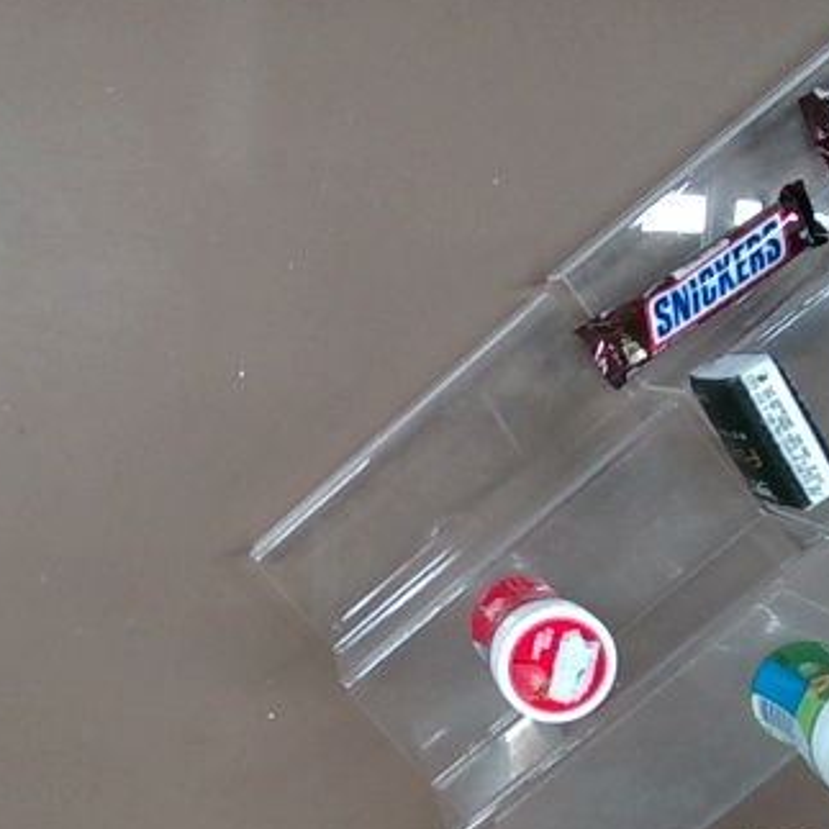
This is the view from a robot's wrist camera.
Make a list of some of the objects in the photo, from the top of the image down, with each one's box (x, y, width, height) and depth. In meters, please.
1. chocolate bar: [575, 182, 251, 206], 0.519 m
2. white red-labeled container: [472, 575, 147, 149], 0.410 m

